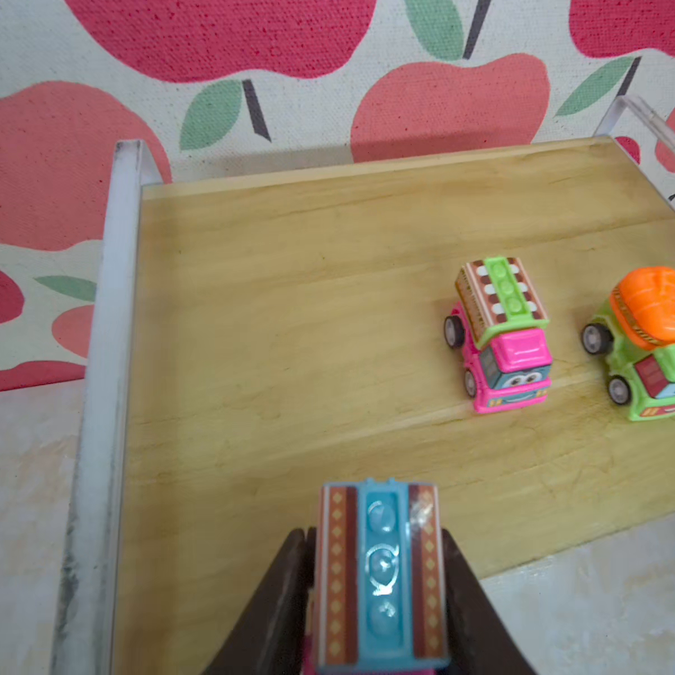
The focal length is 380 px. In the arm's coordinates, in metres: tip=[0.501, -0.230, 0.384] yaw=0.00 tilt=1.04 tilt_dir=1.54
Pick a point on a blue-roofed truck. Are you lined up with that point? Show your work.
Blue-roofed truck: pixel (380, 578)
Spot straight below the gripper: (365, 548)
Error right in the picture ≈ 0.002 m
Error up in the picture ≈ -0.006 m
Picture right, in the arm's axes = (cos(yaw), sin(yaw)) = (cos(0.00), sin(0.00)) = (1.000, 0.000)
Picture up, in the arm's axes = (-sin(yaw), cos(yaw)) = (0.000, 1.000)
Move = error right · picture right + error up · picture up = 0.002 · (1.000, 0.000) + (-0.006) · (0.000, 1.000) = (0.002, -0.006) m
Goal = tip + move = (0.501, -0.230) + (0.002, -0.006) = (0.503, -0.236) m
Distance to move = √(0.002² + (-0.006)²) = 0.006 m
Lined up (within 0.02 m)? 0.006 < 0.02, so yes
